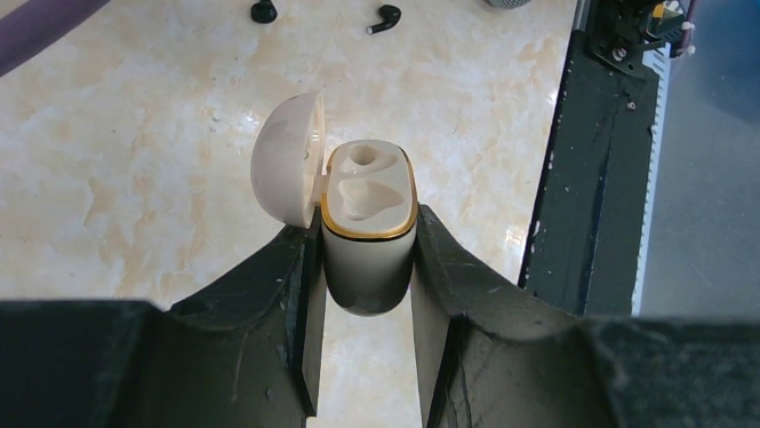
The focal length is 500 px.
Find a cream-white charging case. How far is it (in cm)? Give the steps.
Position in the image: (364, 192)
Endpoints: (276, 107), (408, 276)
Span in the image = sqrt((408 - 276)**2 + (276 - 107)**2) = 214 px
Real span ~ 5.0 cm
Distance from the camera = focal length * real span / span in the image = 500 * 5.0 / 214 = 11.7 cm
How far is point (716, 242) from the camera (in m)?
0.499
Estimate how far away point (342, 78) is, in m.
0.372
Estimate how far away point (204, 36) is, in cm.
33.6
